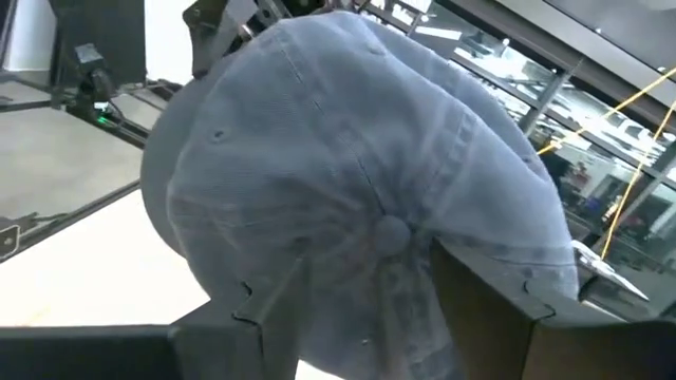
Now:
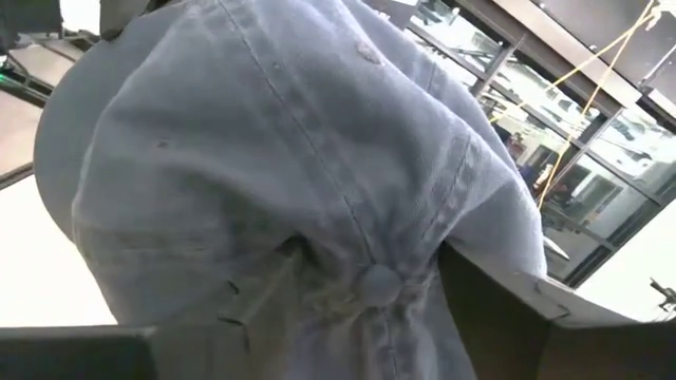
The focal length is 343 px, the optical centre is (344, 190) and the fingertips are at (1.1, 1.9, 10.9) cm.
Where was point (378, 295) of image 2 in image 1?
[391, 243]
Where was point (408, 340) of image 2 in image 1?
[421, 290]
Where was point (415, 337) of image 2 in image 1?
[426, 289]
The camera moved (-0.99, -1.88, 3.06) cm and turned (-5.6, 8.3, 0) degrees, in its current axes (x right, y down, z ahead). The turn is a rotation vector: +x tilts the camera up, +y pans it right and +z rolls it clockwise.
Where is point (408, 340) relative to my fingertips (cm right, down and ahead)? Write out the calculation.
In image 1: (421, 290)
Lens distortion: small
Corrected for the turn = (421, 290) rotated by (5.6, -8.3, 0) degrees = (369, 253)
Disparity in y = 253 - 340 = -87 px
Pixels from centre = 253 - 190 = 63 px
Depth = (focal length × move down - pixels from centre × move ahead) / disparity = (343 × (-1.88) - 63 × 3.06) / (-87) = (-644.84 - 192.78) / (-87) = -837.62 / (-87) = 9.6 cm
Right of the camera = (x - centre x) × depth / focal length = (408 - 344) × 9.6 / 343 = 1.8 cm
Down from the camera = (y - centre y) × depth / focal length = (340 - 190) × 9.6 / 343 = 4.2 cm
Offset = (right, down, depth) - fingertips = (1.8, 4.2, 9.6) - (1.1, 1.9, 10.9) = (0.7, 2.3, -1.3) cm
Is that point where the fingertips would close? maybe
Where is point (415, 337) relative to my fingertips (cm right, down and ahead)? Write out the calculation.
In image 1: (426, 289)
Lens distortion: small
Corrected for the turn = (426, 289) rotated by (5.6, -8.3, 0) degrees = (374, 252)
Disparity in y = 252 - 337 = -85 px
Pixels from centre = 252 - 190 = 62 px
Depth = (focal length × move down - pixels from centre × move ahead) / disparity = (343 × (-1.88) - 62 × 3.06) / (-85) = (-644.84 - 189.72) / (-85) = -834.56 / (-85) = 9.8 cm
Right of the camera = (x - centre x) × depth / focal length = (415 - 344) × 9.8 / 343 = 2.0 cm
Down from the camera = (y - centre y) × depth / focal length = (337 - 190) × 9.8 / 343 = 4.2 cm
Offset = (right, down, depth) - fingertips = (2.0, 4.2, 9.8) - (1.1, 1.9, 10.9) = (0.9, 2.3, -1.1) cm
Is that point where the fingertips would close? no
